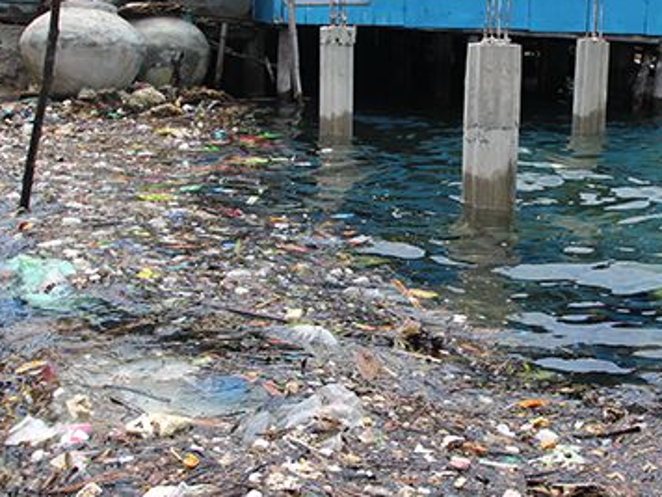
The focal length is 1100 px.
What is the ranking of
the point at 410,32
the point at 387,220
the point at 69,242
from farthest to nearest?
the point at 410,32, the point at 387,220, the point at 69,242

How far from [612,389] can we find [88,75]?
9537mm

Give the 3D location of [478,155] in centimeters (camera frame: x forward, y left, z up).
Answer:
(841, -114, 71)

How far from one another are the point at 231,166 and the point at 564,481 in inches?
263

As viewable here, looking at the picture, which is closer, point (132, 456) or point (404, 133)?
point (132, 456)

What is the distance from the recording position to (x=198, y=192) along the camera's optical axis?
338 inches

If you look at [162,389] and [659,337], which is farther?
[659,337]

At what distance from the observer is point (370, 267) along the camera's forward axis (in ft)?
21.8

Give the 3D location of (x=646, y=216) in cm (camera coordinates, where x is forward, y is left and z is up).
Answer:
(878, -253, 25)

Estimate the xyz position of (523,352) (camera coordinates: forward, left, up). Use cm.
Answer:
(519, -91, -49)

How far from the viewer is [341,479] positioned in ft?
11.7

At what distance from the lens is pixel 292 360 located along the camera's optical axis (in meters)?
4.70

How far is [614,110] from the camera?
17771mm

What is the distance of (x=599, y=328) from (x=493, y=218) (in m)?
2.74

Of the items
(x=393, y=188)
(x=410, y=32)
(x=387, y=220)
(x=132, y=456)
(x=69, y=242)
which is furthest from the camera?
(x=410, y=32)

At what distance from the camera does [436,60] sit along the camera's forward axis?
1767cm

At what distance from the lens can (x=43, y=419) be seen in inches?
155

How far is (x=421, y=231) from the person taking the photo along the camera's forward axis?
7.80 meters

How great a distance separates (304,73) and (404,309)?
1201 centimetres

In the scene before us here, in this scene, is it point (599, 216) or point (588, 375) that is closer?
point (588, 375)

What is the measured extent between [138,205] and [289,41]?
809 centimetres

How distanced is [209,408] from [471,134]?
485 cm

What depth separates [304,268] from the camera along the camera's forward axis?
6379mm
